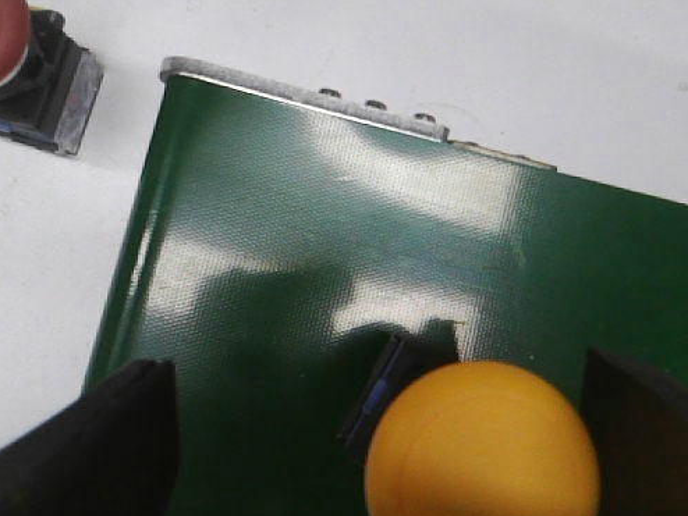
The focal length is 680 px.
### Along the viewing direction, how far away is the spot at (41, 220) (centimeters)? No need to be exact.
Depth: 25 cm.

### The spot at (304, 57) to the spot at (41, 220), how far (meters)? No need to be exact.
Roughly 0.11 m.

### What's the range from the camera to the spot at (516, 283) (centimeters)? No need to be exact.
19 cm.

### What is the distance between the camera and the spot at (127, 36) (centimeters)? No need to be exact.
It's about 26 cm away.

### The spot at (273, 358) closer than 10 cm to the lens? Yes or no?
No.

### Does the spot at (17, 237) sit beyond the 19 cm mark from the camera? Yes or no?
Yes.

